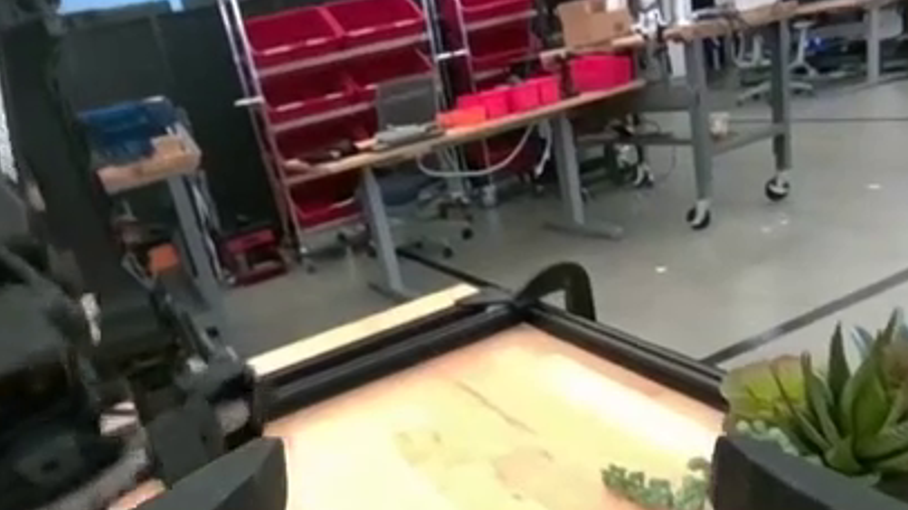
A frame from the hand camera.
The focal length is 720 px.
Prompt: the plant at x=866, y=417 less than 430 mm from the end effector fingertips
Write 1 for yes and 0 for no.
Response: 1

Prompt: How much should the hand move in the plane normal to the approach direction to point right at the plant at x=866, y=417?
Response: right by 186 mm; down by 89 mm

